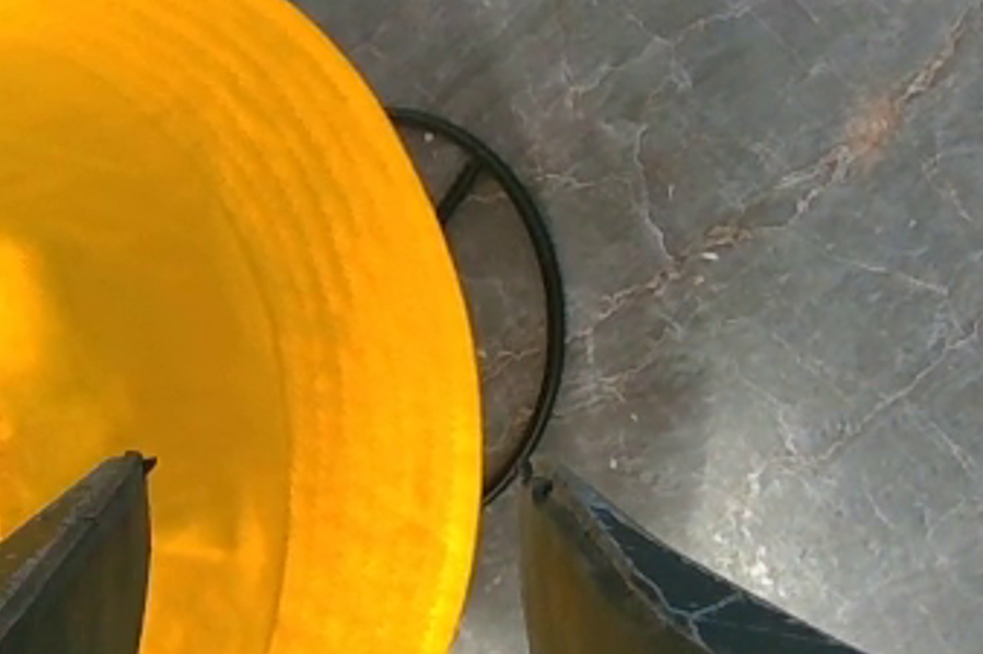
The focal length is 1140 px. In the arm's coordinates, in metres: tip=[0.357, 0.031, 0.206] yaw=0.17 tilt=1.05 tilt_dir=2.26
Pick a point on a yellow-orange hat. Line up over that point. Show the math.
Yellow-orange hat: at (88, 210)
Spot straight below the gripper: (808, 411)
Offset right in the picture ≈ -0.086 m
Offset up in the picture ≈ 0.045 m
Picture right, in the arm's axes = (cos(yaw), sin(yaw)) = (cos(0.17), sin(0.17)) = (0.986, 0.169)
Picture up, in the arm's axes = (-sin(yaw), cos(yaw)) = (-0.169, 0.986)
Move = offset right * picture right + offset up * picture up = -0.086 * (0.986, 0.169) + 0.045 * (-0.169, 0.986) = (-0.092, 0.030) m
Target = tip + move = (0.357, 0.031) + (-0.092, 0.030) = (0.265, 0.061) m
Distance to move = sqrt((-0.092)^2 + 0.030^2) = 0.097 m
Lined up already (within 0.02 m)? 0.097 >= 0.02, so no
